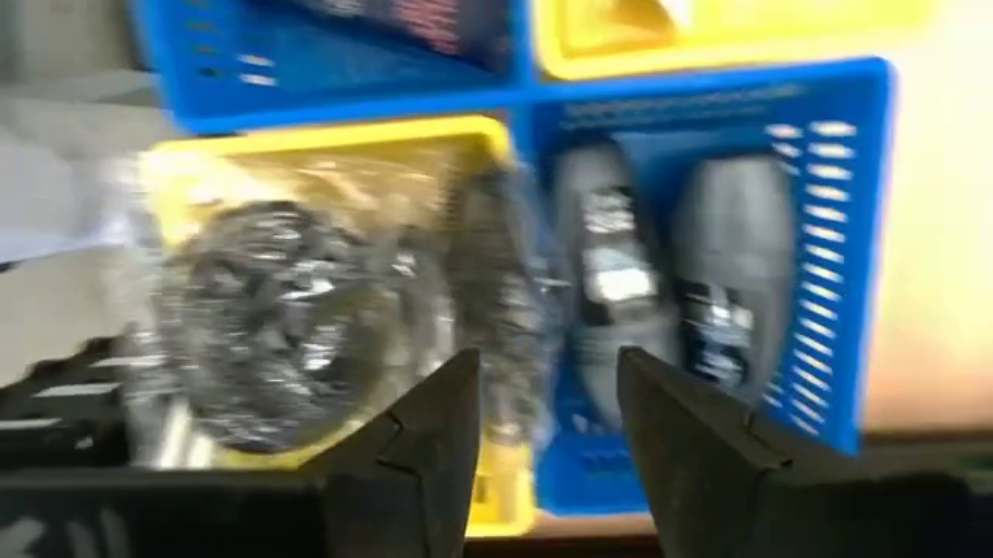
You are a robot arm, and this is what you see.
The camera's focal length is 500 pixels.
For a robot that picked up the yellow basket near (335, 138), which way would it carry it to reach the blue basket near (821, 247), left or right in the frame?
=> right
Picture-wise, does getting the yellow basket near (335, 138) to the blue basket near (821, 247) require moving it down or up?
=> down
